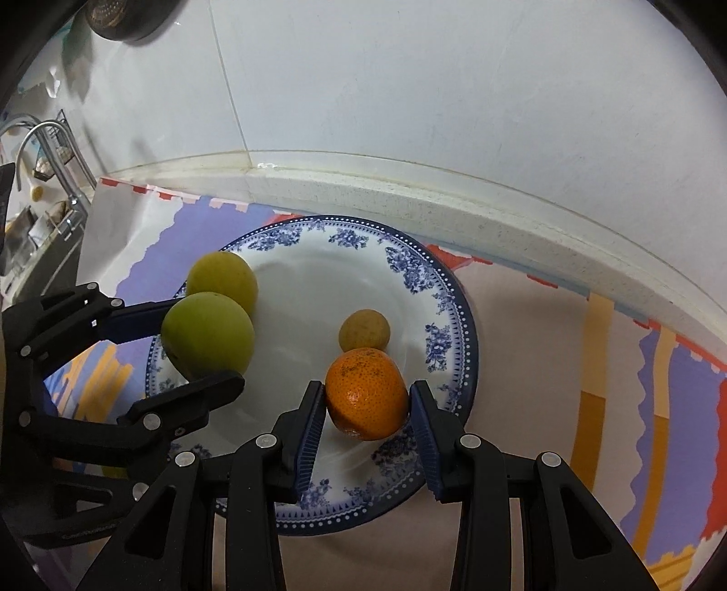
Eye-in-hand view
In reality, the small oval orange fruit at column 367, row 398 is 3.3 centimeters wide.
The distance separating the brownish-yellow fruit at column 367, row 327 and the small yellow fruit at column 226, row 273 is roughly 8.9 centimeters.
